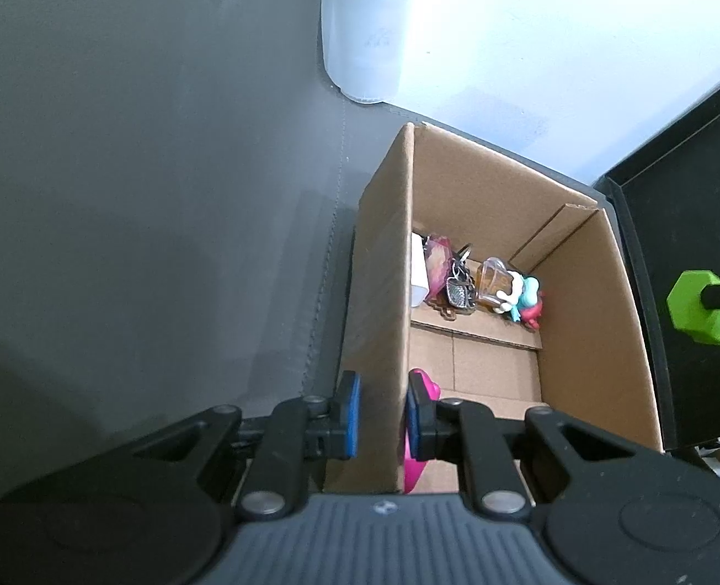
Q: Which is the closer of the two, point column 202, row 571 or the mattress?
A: mattress not found
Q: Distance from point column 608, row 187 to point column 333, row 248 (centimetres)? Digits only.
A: 33.6
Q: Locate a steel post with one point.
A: not in the image
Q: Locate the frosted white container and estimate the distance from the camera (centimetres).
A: column 369, row 10, 21.9cm
